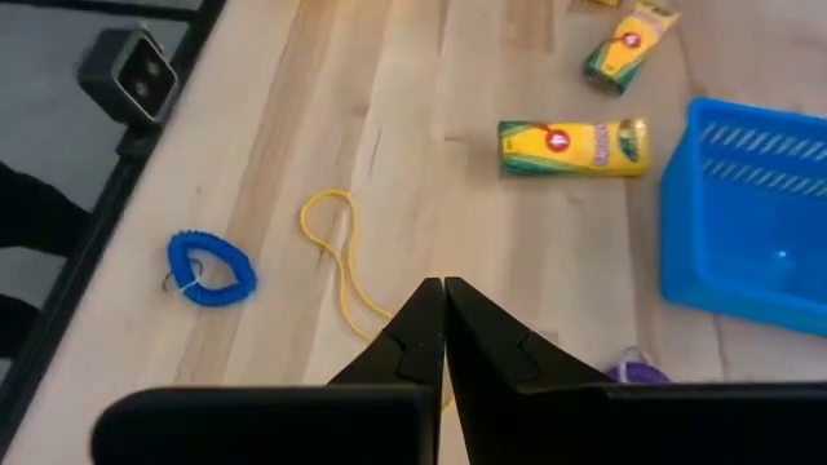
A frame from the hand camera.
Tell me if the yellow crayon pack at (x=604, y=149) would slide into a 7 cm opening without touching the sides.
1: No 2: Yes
2
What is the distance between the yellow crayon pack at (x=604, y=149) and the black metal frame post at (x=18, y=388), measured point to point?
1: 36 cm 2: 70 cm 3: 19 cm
1
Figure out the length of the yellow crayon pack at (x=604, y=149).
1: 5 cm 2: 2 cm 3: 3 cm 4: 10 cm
4
